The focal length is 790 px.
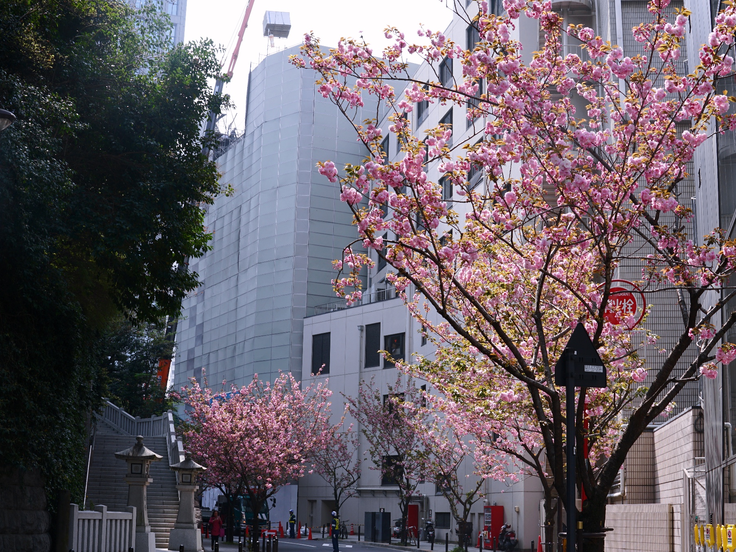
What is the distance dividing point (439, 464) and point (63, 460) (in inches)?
815

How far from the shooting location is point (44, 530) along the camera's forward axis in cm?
1440

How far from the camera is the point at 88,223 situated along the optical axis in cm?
1478

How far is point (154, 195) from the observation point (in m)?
16.1

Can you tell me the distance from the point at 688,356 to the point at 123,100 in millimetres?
18992

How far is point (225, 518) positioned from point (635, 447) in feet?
111

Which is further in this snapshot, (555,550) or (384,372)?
(384,372)

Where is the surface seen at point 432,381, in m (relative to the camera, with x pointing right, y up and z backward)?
(1.52, -2.50, -18.78)

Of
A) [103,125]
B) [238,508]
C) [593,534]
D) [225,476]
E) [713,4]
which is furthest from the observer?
[238,508]

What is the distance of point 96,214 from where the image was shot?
14994 mm

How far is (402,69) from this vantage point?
10636mm

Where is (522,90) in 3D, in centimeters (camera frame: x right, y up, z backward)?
(184, 221, -942)

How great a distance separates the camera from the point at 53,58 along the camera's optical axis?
49.4ft

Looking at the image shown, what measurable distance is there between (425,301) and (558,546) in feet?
58.1

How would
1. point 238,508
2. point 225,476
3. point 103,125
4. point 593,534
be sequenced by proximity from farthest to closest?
point 238,508 > point 225,476 > point 103,125 > point 593,534

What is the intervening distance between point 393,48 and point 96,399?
1618 cm

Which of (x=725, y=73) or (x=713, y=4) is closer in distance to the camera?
(x=725, y=73)

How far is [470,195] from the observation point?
977 cm

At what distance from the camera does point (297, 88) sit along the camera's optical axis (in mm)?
67642

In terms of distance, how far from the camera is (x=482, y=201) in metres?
10.2

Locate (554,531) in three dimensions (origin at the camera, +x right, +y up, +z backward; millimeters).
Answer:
(4355, -5952, -18416)

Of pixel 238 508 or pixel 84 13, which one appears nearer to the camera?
pixel 84 13

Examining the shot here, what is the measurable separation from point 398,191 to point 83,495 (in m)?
13.5
